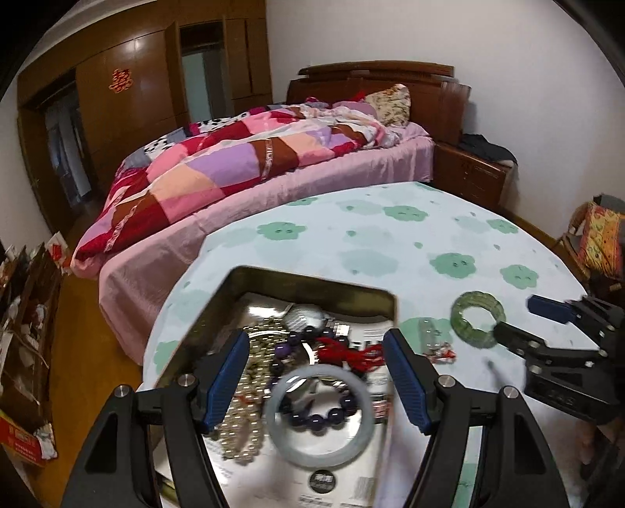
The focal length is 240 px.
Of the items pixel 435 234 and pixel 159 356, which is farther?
pixel 435 234

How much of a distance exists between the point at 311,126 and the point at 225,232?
3.425 feet

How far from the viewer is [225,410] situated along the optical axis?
7.3 centimetres

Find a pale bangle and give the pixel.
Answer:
(316,414)

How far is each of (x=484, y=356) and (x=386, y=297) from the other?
0.388ft

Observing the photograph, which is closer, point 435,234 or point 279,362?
point 279,362

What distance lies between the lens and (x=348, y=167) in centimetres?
98.0

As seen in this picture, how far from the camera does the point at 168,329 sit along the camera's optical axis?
8.14 inches

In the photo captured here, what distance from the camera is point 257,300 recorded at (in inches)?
9.06

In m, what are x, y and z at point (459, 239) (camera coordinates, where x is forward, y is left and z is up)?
(0.295, -0.204, 0.042)

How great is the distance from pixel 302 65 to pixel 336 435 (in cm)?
324.2

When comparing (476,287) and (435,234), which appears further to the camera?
(435,234)

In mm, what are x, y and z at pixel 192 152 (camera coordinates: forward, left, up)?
(838, 520, 495)

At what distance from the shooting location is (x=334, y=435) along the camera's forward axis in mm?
139

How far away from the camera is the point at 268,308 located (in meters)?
0.23

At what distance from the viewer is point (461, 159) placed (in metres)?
1.19

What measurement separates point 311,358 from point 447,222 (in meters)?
0.29

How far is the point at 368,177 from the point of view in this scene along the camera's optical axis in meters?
1.05
